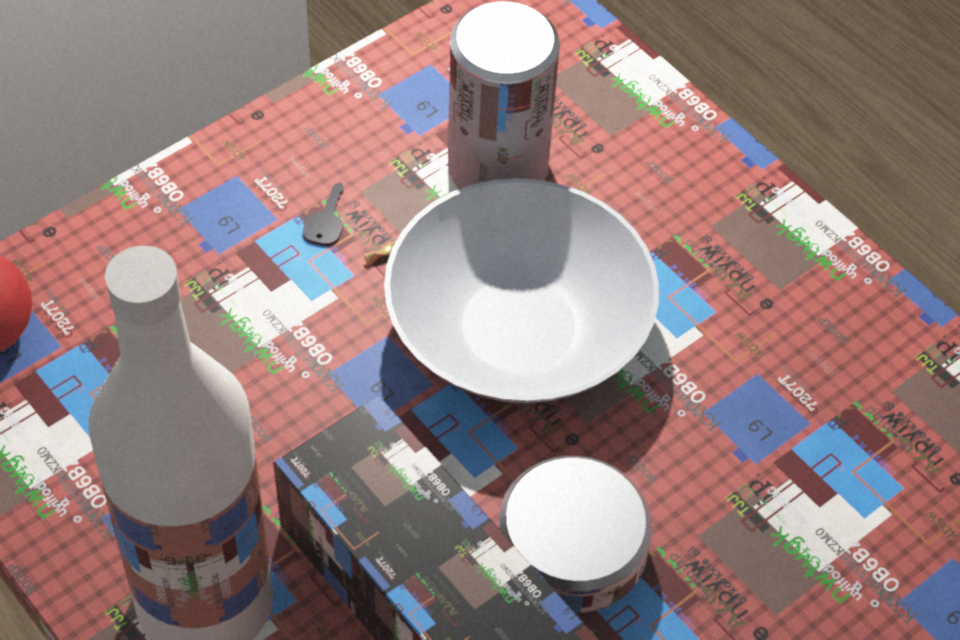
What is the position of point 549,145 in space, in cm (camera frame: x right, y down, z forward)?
(4.4, -11.1, 119.5)

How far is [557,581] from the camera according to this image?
1018 mm

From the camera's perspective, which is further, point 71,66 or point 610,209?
point 71,66

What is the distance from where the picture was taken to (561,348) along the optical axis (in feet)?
3.75

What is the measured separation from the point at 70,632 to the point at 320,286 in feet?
0.88

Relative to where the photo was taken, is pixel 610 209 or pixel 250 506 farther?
pixel 610 209

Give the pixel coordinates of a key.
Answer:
(325, 221)

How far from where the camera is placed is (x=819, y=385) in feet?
3.73

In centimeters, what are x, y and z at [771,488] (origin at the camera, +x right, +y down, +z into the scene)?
(17.0, 9.8, 109.4)

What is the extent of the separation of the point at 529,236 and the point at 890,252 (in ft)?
3.77

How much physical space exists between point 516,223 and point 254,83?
0.67 meters

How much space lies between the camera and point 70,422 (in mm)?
1106

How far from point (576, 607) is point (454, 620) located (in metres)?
0.10

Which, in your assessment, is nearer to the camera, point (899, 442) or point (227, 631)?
point (227, 631)

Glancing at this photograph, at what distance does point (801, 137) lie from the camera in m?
2.33

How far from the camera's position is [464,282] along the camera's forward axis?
3.826 feet

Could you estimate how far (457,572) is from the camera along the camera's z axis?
97.7cm

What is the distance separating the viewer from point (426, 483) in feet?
3.30
